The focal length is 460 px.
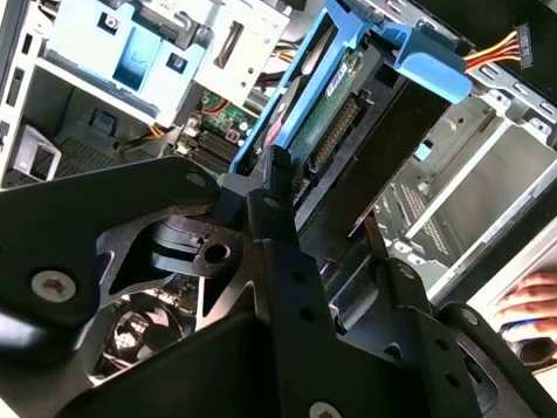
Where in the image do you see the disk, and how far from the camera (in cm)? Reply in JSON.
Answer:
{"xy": [332, 107], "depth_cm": 14.6}

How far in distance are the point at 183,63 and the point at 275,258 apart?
21.1cm

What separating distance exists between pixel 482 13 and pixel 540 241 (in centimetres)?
36.1

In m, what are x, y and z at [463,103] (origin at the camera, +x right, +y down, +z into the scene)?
(0.178, -0.101, 0.446)

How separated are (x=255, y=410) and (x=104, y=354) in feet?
1.351

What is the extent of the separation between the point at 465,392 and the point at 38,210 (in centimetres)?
8.4

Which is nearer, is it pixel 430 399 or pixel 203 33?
pixel 430 399

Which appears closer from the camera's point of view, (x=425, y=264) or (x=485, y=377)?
(x=485, y=377)

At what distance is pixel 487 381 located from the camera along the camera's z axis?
10.4cm

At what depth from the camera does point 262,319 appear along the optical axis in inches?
3.25

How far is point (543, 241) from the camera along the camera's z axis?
52.3 cm

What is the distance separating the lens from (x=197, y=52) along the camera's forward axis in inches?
10.66

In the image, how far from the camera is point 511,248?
32.3 cm

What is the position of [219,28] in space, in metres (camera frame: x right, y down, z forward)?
(-0.034, -0.104, 0.272)

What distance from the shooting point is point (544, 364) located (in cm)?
54.8

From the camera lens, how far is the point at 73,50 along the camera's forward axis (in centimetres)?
27.2

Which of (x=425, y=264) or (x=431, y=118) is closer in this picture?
(x=431, y=118)

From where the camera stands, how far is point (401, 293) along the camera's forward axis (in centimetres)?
11.9
